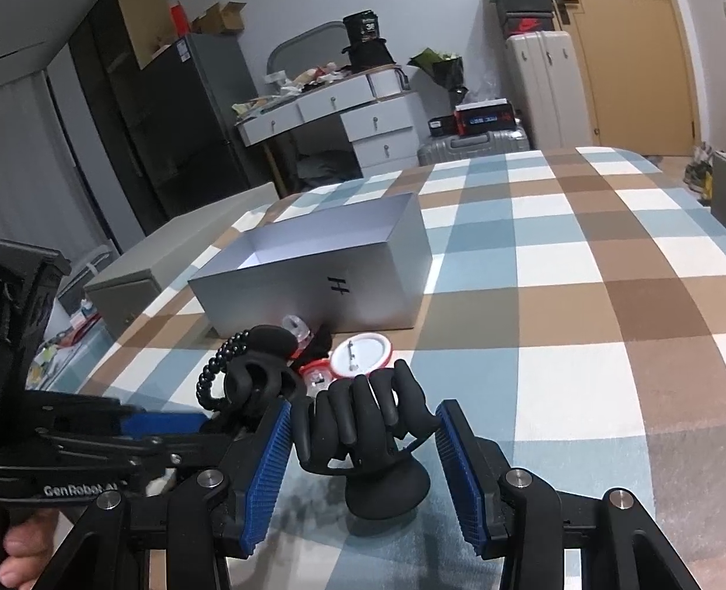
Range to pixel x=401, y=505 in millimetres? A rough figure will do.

106 mm

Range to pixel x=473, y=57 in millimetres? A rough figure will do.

1613 mm

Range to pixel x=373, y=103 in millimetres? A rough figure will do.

1547 mm

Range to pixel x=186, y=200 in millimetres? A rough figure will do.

2227 mm

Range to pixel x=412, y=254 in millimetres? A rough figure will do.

248 mm

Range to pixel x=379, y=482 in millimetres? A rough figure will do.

105 mm

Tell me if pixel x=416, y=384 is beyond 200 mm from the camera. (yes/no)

no

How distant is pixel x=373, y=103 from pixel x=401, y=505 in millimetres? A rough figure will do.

1745 mm

